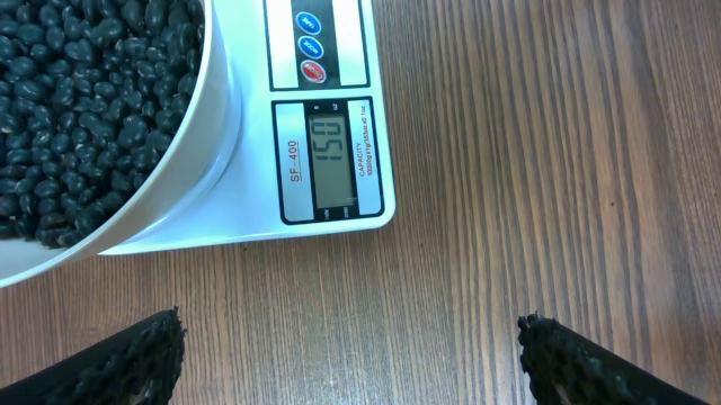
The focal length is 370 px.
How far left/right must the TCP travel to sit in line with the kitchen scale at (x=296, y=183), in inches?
left: 1.4 in

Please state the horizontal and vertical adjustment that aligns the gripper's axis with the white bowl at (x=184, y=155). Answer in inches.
left: 2.3 in, up: 1.3 in

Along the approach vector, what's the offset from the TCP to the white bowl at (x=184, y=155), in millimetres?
46 mm

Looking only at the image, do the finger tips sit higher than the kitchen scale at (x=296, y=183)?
no

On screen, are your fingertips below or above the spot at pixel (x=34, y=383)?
above

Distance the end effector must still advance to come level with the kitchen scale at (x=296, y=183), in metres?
0.110 m

